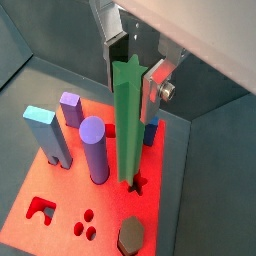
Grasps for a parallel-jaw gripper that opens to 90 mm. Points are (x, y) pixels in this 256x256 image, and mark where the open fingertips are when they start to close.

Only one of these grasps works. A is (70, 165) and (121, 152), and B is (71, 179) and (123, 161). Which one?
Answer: A

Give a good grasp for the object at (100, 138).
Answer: [[75, 152], [113, 140]]

